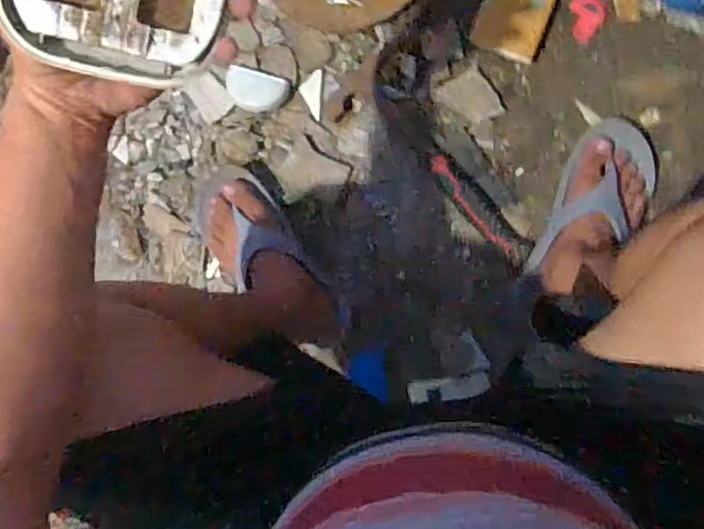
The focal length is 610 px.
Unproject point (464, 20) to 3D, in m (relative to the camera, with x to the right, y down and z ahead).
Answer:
(0.147, -0.318, 0.757)

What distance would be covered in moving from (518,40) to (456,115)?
0.120m

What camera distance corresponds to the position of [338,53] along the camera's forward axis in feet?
2.615

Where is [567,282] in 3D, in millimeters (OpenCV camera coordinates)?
(232, 16, 661)

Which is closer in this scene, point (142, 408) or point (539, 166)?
point (142, 408)

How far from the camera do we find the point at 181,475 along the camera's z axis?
47.8 cm

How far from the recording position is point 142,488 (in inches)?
17.95

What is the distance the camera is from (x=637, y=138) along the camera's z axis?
0.736m

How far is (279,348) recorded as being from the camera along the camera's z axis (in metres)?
0.546

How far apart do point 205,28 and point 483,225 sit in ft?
1.726

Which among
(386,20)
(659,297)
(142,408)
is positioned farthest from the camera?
(386,20)

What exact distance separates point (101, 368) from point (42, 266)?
121 millimetres

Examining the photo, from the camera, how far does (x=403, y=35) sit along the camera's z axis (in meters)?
0.775

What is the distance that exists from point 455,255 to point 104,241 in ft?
1.582

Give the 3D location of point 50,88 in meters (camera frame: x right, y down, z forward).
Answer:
(-0.171, -0.101, 0.341)

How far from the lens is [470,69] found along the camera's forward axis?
2.527 ft

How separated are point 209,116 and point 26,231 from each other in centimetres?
50.1

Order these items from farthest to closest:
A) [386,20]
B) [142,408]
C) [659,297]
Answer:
[386,20] > [142,408] > [659,297]

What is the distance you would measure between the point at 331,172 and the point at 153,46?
1.639 ft

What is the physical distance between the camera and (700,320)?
382mm

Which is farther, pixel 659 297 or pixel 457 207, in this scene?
pixel 457 207

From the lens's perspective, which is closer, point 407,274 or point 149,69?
point 149,69

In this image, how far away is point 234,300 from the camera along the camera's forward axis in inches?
21.03
